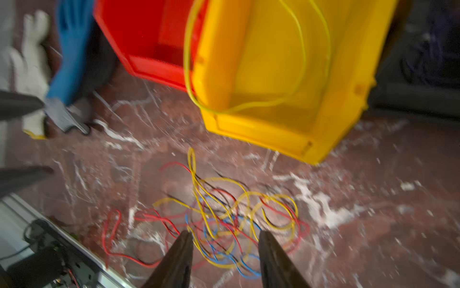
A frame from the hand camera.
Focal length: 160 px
[request] Which is it for the white glove to reach the yellow bin at <248, 65>: farther from the camera, or closer to it?
[reply] closer
[request] Consider the yellow bin at <248, 65>. Is the white glove to its right or its left in the image?
[reply] left
